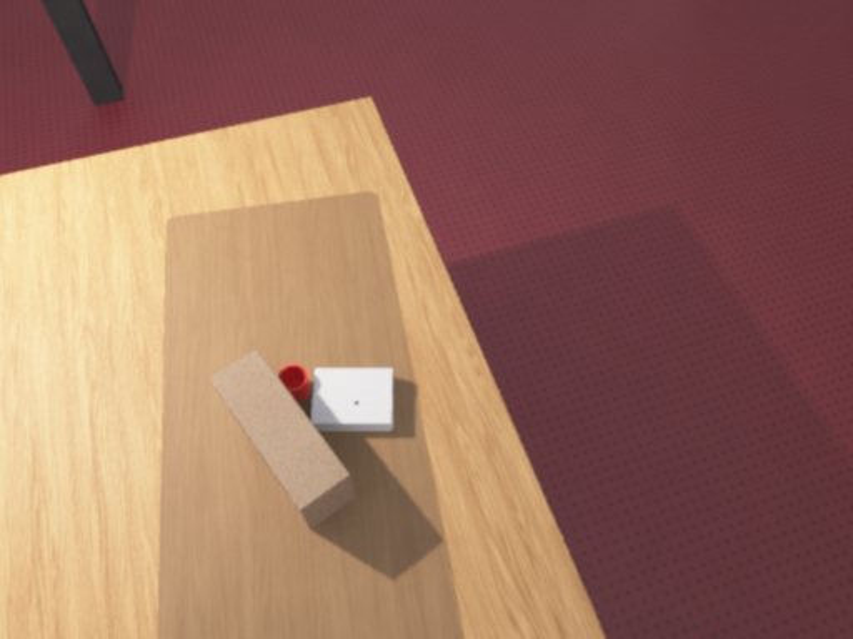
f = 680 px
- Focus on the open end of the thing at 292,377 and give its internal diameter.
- Approx. 2.8cm
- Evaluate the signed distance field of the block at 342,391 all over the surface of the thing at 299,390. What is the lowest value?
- Approx. 0.6cm
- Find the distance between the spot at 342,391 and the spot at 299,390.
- Approx. 4.6cm
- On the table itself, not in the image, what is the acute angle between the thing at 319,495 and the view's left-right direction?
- Approx. 52°
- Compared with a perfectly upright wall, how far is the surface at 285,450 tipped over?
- Approx. 90°
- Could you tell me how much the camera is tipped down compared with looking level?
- Approx. 58°
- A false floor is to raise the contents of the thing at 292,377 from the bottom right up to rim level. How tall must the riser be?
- Approx. 3.0cm
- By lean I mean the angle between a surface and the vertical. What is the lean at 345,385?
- Approx. 90°
